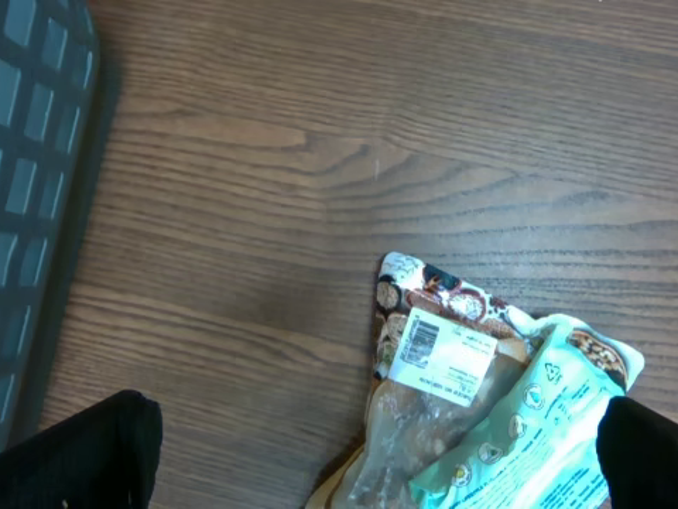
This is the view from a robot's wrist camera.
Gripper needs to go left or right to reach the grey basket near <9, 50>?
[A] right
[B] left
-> B
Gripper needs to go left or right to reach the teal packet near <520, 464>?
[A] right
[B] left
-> A
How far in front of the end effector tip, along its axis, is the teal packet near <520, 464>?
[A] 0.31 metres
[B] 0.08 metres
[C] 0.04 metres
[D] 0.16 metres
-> B
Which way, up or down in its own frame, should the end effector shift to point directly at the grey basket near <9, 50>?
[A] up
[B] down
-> A
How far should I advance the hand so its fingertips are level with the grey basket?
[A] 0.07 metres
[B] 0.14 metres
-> B
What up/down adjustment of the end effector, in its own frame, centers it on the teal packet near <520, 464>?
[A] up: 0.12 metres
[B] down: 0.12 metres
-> B
